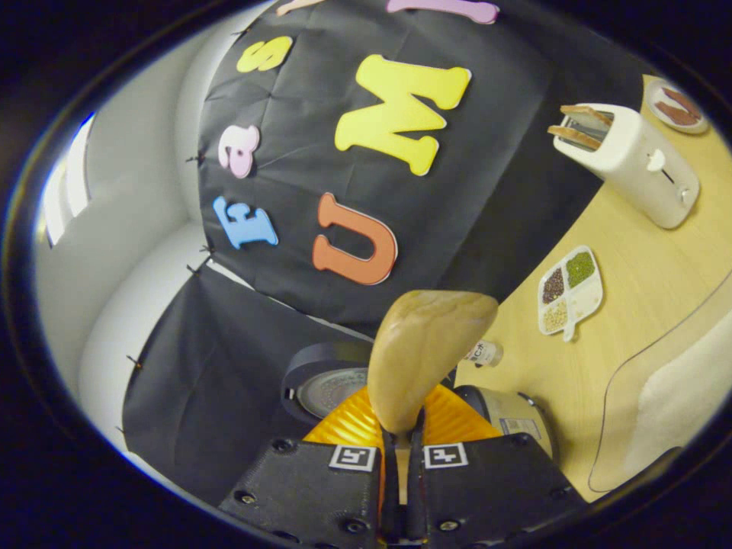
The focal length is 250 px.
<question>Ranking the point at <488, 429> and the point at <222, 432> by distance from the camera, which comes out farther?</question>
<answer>point at <222, 432></answer>
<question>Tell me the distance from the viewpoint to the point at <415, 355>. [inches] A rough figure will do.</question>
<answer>3</answer>
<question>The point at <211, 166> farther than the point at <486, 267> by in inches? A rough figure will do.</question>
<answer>10</answer>
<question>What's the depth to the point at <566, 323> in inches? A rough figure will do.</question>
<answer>13</answer>
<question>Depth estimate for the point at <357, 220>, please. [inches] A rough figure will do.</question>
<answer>29</answer>
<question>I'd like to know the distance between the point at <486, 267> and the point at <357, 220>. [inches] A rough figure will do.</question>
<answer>16</answer>
